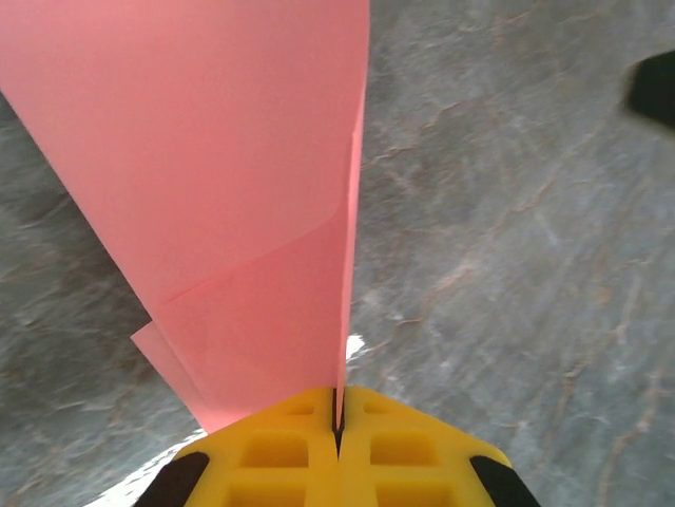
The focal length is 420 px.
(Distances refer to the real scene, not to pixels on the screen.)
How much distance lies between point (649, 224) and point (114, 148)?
10.12 inches

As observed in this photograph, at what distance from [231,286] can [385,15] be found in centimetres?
10.3

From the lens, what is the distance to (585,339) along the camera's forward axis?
0.672ft

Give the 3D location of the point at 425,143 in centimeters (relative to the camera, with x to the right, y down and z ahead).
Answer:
(3.4, -4.0, 15.1)

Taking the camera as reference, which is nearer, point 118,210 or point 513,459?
point 118,210

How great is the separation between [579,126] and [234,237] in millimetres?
168

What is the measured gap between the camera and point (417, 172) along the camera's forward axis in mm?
150

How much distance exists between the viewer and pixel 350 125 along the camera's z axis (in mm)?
137

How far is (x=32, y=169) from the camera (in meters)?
0.098

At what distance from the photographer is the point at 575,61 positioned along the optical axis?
185 millimetres

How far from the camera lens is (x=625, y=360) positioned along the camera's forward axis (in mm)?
223

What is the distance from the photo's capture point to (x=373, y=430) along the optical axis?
7.1 centimetres

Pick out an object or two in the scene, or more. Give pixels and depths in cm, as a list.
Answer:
- folded salmon-pink paper (243, 190): 12.1 cm

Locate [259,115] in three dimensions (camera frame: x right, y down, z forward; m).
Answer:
(-0.021, -0.041, 0.123)

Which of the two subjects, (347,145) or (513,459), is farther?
(513,459)

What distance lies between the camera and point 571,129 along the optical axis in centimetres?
18.8

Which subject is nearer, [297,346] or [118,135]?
[118,135]

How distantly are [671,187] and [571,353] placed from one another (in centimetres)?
11.8
